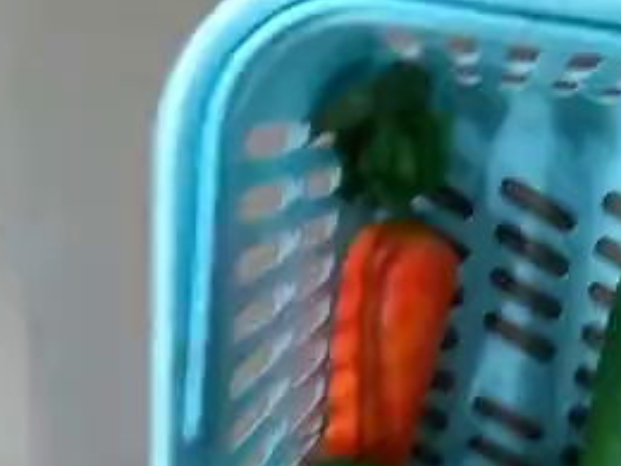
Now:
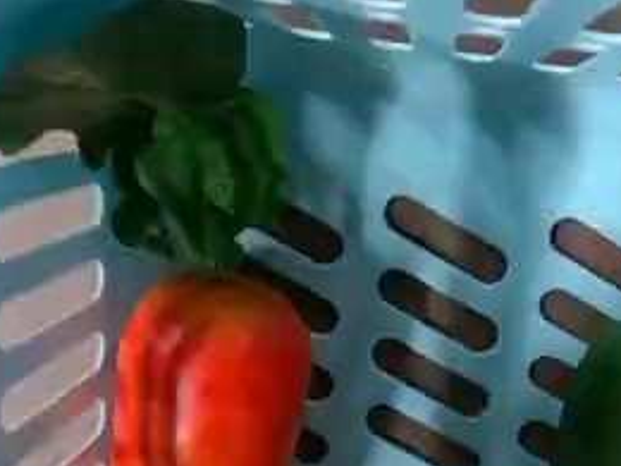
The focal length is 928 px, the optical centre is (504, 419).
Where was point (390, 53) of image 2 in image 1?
[511, 91]
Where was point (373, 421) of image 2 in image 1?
[488, 322]
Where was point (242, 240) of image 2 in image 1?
[414, 202]
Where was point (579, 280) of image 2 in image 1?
[619, 231]
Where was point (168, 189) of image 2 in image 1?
[376, 169]
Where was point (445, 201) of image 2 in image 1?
[537, 182]
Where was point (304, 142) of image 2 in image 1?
[454, 144]
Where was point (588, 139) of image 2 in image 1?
out of view
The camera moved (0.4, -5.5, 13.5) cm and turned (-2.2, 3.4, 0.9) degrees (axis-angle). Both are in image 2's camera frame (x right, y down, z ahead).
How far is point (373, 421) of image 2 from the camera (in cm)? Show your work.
Match in image 1: (488, 322)
Lens distortion: small
Corrected for the turn = (488, 322) rotated by (2.2, -3.4, -0.9) degrees = (431, 286)
Shift in y = 286 - 421 = -135 px
Pixels from centre = 286 - 419 = -133 px
Depth = (focal length · move down - pixels from centre · move ahead) / shift = (928 · (-5.5) - (-133) · 13.5) / (-135) = (-5104 - (-1795.5)) / (-135) = -3308.5 / (-135) = 24.5 cm
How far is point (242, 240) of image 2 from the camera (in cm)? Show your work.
Match in image 1: (414, 202)
Lens distortion: small
Corrected for the turn = (414, 202) rotated by (2.2, -3.4, -0.9) degrees = (353, 164)
Shift in x = 353 - 242 = 111 px
Pixels from centre = 353 - 504 = -151 px
Depth = (focal length · move right - pixels from centre · move ahead) / shift = (928 · 0.4 - (-151) · 13.5) / 111 = (371.2 - (-2038.5)) / 111 = 2409.7 / 111 = 21.7 cm
